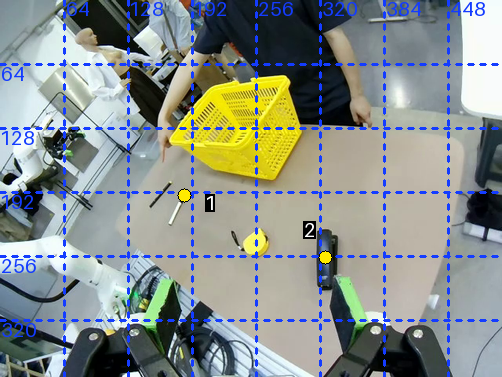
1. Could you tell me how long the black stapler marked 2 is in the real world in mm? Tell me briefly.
I make the black stapler marked 2 about 118 mm.
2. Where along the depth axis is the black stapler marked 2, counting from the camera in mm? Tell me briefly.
It's about 526 mm away.
